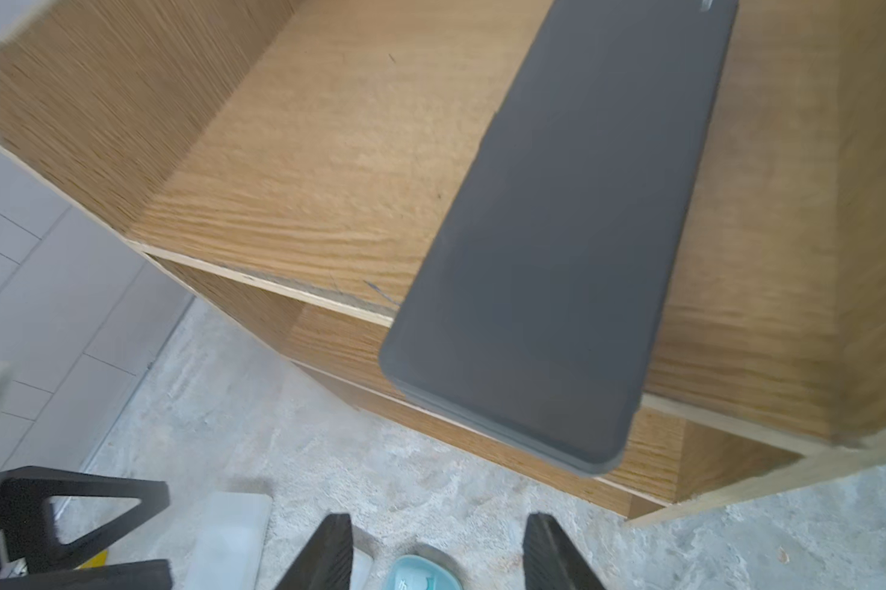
(1) offset fingertips→the grey case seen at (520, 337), gripper frame, all three axes
Roughly is fine.
Solution: right: 22 millimetres, up: 27 millimetres and forward: 35 millimetres
